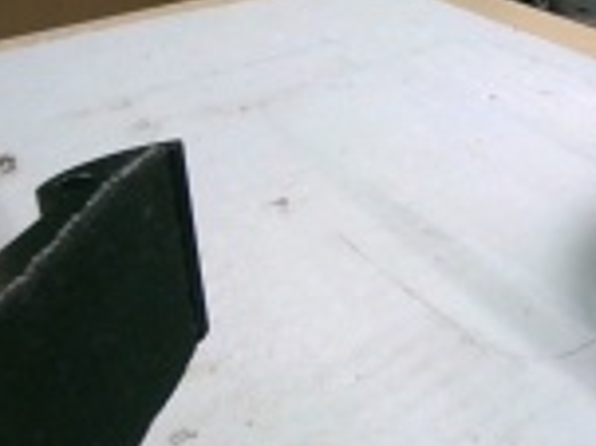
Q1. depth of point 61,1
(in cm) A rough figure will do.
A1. 200cm

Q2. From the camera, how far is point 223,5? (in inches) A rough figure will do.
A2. 30in

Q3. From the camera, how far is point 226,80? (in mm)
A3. 556mm

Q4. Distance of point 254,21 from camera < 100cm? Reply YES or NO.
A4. YES

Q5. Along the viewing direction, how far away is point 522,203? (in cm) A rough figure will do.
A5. 39cm

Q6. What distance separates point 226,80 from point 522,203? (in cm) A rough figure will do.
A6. 23cm

